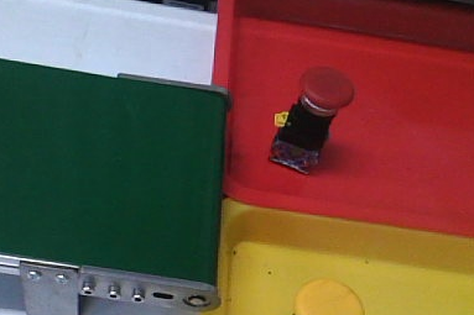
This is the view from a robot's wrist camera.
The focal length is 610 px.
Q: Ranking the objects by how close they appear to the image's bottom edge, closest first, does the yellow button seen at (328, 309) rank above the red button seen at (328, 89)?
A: yes
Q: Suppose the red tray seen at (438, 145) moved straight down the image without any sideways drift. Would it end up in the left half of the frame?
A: no
